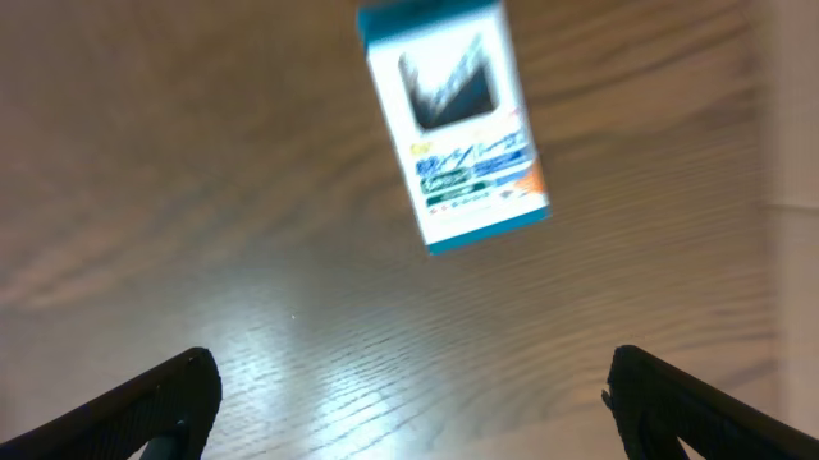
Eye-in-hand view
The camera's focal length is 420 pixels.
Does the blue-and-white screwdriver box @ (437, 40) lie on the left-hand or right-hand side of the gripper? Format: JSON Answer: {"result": "right"}
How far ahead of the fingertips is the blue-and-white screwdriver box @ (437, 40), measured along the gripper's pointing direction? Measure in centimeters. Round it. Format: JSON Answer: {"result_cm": 17}
